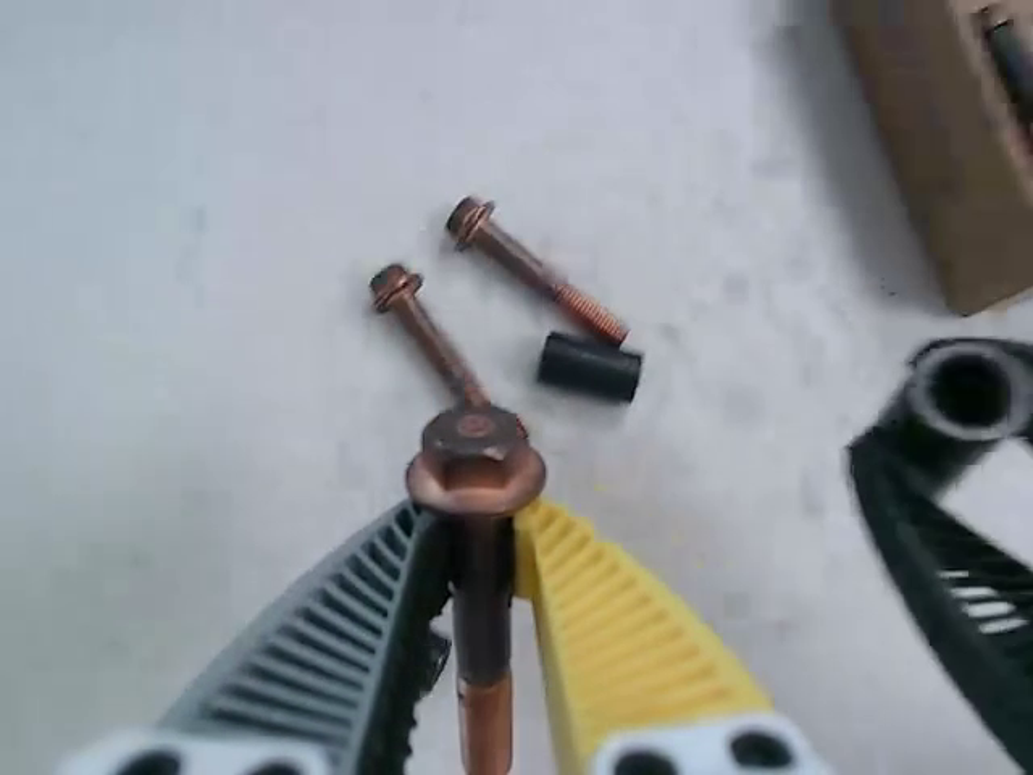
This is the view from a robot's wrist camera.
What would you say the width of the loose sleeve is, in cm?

1.8 cm

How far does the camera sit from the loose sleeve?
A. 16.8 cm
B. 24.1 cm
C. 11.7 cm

B. 24.1 cm

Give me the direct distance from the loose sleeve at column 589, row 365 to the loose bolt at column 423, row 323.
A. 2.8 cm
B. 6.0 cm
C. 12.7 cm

B. 6.0 cm

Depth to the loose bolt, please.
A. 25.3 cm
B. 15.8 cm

A. 25.3 cm

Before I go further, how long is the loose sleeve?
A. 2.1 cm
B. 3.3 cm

B. 3.3 cm

